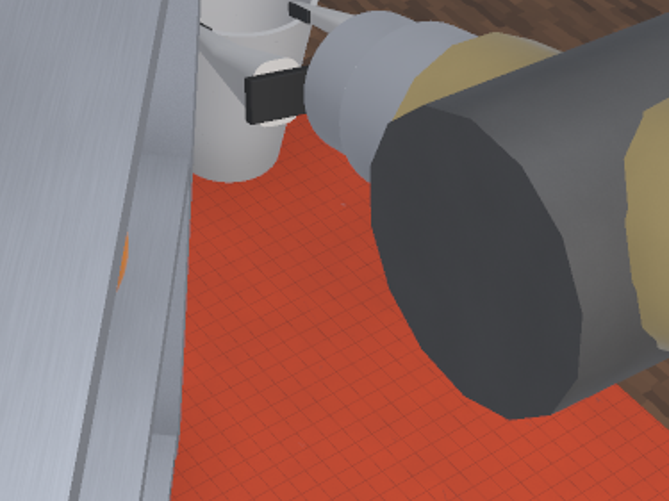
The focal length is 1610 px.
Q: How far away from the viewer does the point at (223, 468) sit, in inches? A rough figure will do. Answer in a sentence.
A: The point at (223, 468) sits about 28 in away.
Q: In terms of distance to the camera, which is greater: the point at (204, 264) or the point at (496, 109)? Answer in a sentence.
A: My answer is the point at (204, 264).
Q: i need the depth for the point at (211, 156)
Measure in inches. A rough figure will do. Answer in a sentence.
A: That's 33 in.
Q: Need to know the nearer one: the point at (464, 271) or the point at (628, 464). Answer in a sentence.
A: It looks like the point at (464, 271) is nearer.
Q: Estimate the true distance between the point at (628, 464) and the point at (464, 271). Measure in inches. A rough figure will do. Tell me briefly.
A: 11 in or so.
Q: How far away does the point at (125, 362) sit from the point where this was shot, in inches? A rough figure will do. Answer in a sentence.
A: The point at (125, 362) sits about 20 in away.
